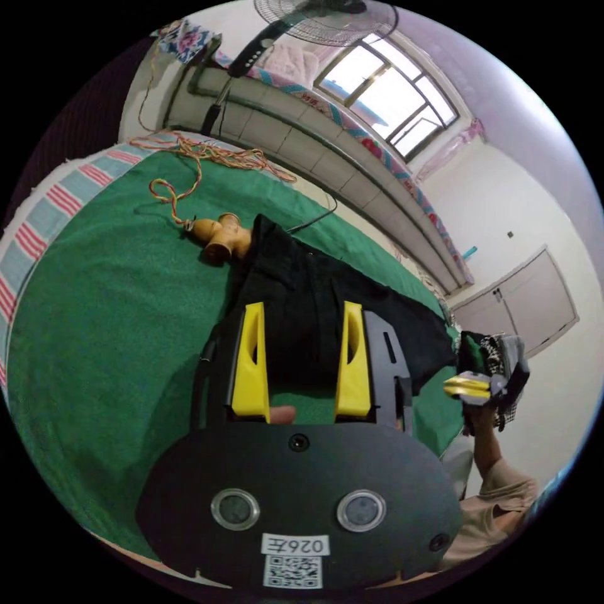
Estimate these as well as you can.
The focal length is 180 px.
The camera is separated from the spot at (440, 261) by 1.601 meters.
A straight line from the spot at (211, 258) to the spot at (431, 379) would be 0.662 meters long.
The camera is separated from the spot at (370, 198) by 1.029 meters.
